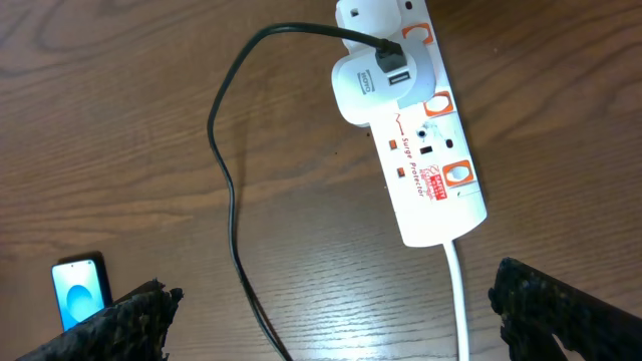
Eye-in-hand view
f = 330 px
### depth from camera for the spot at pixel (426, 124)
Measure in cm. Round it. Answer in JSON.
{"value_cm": 24}

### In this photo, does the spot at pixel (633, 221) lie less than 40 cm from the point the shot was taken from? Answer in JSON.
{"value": true}

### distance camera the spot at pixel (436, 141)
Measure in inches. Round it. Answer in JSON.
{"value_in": 9}

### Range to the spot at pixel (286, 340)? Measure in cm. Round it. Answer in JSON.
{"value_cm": 31}

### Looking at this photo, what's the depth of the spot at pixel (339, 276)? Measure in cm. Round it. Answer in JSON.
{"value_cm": 29}

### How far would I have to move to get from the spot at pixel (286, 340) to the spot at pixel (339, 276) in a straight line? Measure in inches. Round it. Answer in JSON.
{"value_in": 3}

